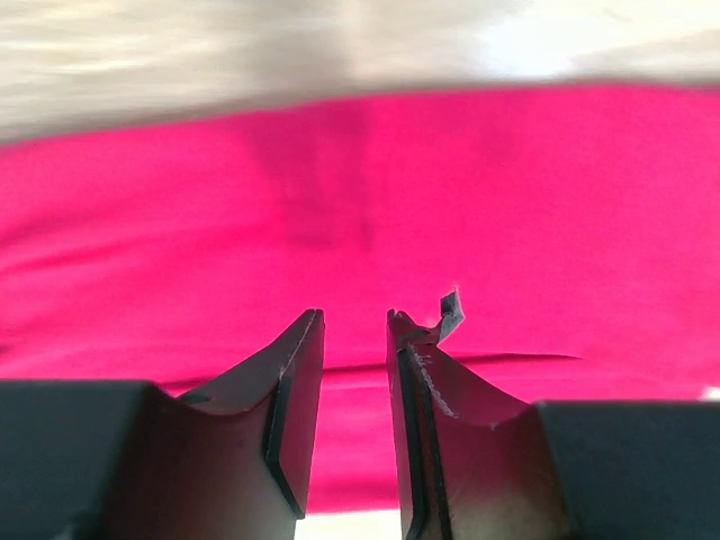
1. What's the z-distance of pixel <280, 311> from the camera (centimetres)? Just the number.
19.3
2. I need to know which of pixel <110, 218> and pixel <414, 57> is farther from the camera.
pixel <110, 218>
3. depth from camera for pixel <357, 136>
In centimetres, please. Just the number.
15.7
4. What distance separates pixel <351, 522> from the camera (centimetres)? Just the number.
26.8
5. Estimate the camera's range to pixel <420, 120>. In centimetres, please. Just the number.
15.4
6. Could you estimate how far pixel <462, 514> is from the camera (centimetres)? Just the number.
5.6
